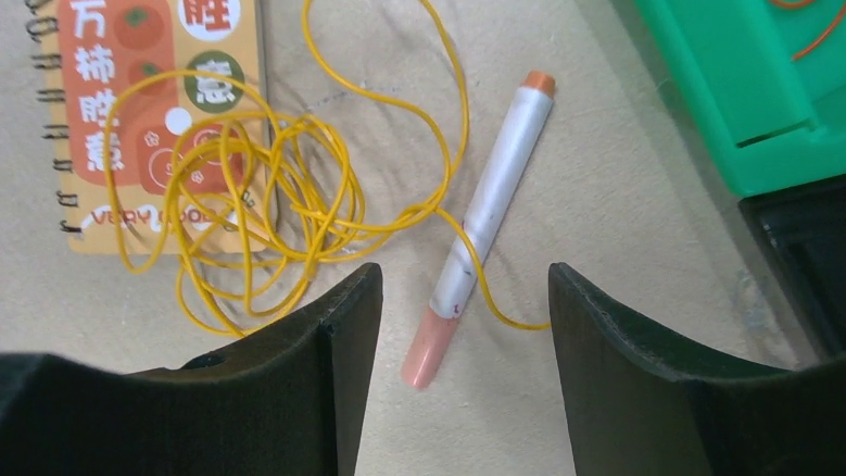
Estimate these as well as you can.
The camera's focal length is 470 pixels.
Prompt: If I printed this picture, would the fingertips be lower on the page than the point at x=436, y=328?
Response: No.

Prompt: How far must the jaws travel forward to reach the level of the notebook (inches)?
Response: Around 3.1 in.

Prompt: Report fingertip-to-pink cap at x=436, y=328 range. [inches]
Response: Around 1.4 in.

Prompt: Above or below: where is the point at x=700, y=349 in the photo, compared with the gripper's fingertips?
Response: Below.

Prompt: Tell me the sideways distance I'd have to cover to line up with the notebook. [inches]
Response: 4.6 in to the left.

